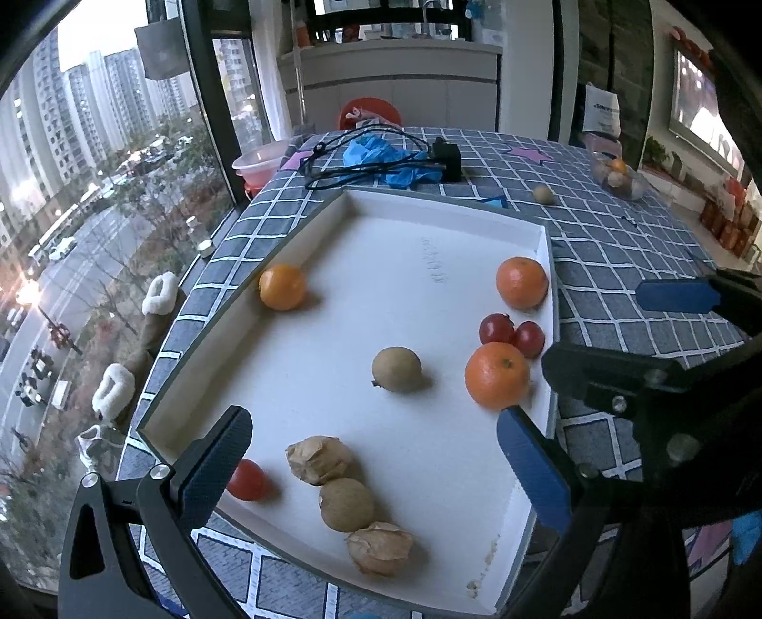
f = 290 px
> A point one quarter of the way from the brown round fruit at x=396, y=369 toward the single red tomato at x=246, y=480 lies on which side of the brown round fruit at x=396, y=369, right or left?
left
> Were the wrist camera rolled upside down about its lens axis, would the single red tomato at x=246, y=480 show up to the right or left of the brown round fruit at x=396, y=369?
right
